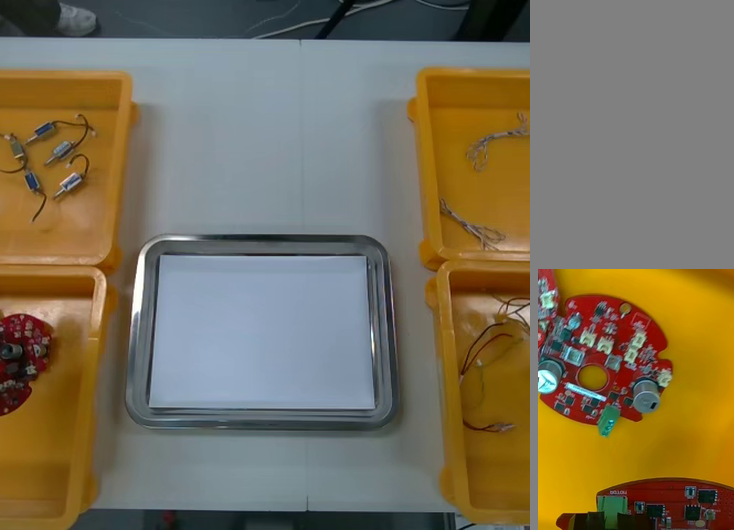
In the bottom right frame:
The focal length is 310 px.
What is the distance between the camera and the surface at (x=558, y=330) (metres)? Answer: Approximately 0.177 metres.
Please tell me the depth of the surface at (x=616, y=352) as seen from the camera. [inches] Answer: Its depth is about 7.4 inches.
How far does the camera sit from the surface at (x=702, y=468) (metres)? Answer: I'd say 0.251 metres.
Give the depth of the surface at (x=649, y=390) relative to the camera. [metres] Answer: About 0.188 metres.
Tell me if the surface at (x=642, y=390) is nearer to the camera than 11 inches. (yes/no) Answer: Yes.
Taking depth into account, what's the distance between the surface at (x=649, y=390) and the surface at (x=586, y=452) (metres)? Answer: Looks like 0.076 metres.
